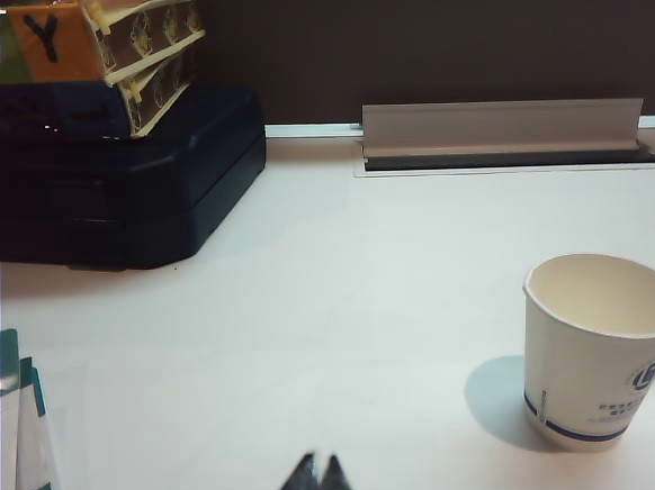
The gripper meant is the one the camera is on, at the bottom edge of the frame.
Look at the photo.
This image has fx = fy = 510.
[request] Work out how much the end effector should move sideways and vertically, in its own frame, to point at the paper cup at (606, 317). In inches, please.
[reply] 5.4 inches to the right; 3.1 inches down
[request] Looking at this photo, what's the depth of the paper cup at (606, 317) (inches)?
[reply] 11.1 inches
